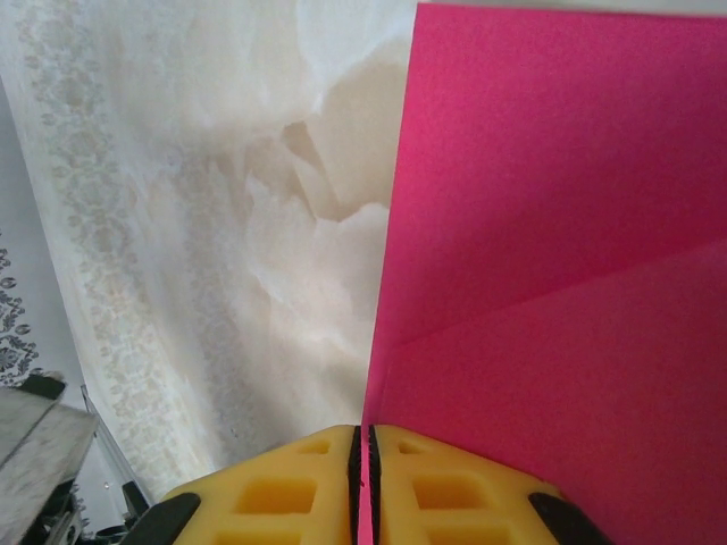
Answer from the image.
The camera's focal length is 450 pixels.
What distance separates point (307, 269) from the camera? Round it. Approximately 10 cm
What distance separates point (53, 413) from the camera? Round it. Approximately 9 cm
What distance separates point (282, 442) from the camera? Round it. Approximately 14 cm
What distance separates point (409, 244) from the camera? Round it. Approximately 8 cm
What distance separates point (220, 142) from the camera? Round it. Approximately 12 cm
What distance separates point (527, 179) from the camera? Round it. Approximately 6 cm
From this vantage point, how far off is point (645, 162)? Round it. Approximately 5 cm
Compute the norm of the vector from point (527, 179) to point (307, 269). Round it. Approximately 6 cm
